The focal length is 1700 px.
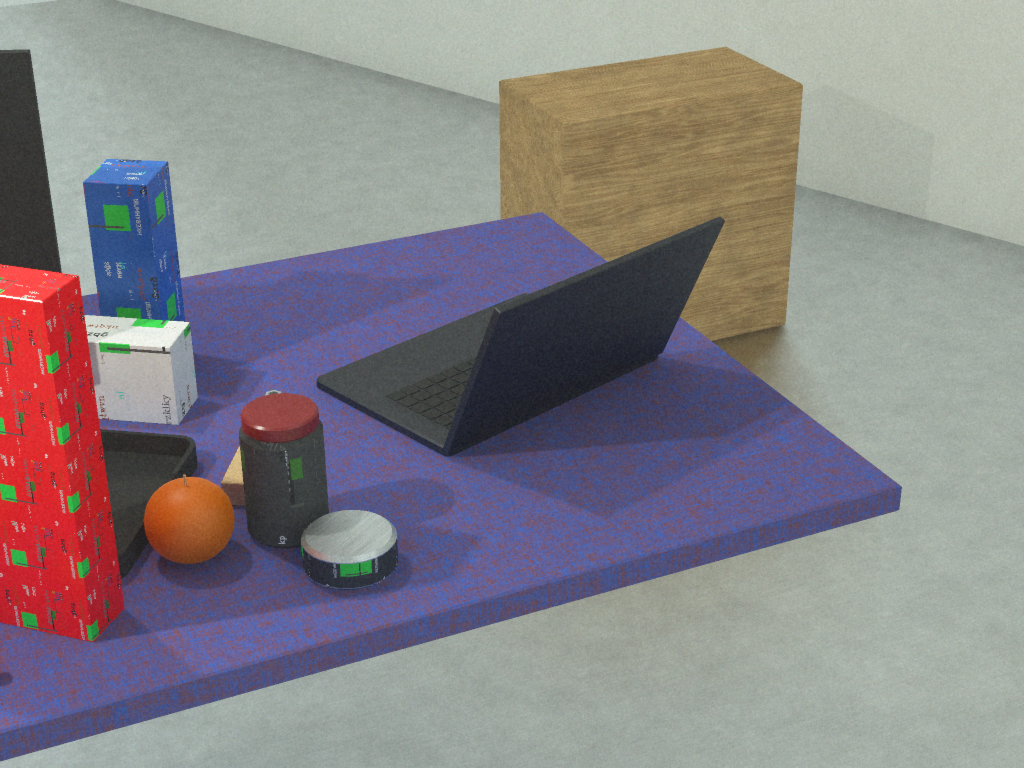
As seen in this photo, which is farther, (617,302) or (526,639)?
(526,639)

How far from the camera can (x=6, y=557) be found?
140.8 centimetres

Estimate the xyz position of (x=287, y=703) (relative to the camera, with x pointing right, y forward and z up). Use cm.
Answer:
(-32.0, 241.4, -45.5)

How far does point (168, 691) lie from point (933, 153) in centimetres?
296.1

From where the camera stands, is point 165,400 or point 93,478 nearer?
point 93,478

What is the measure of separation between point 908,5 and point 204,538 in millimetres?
2809

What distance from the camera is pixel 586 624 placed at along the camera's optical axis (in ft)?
8.456

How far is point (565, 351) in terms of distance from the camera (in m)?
1.703

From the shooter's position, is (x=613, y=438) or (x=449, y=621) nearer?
(x=449, y=621)

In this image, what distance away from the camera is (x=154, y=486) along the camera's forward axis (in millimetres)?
1639

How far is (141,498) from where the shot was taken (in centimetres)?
162.0

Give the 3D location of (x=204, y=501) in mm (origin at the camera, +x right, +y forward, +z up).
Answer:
(-271, 1492, -103)

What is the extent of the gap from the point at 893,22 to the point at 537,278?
6.927 feet

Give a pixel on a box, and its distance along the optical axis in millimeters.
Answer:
[134,240], 1768 millimeters

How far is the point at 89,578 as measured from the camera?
139.9cm

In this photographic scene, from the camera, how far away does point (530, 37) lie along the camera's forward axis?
4636mm

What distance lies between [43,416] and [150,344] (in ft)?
1.306

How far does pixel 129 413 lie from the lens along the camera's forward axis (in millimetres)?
1757

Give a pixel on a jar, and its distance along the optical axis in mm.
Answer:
(282, 468), 1500 mm
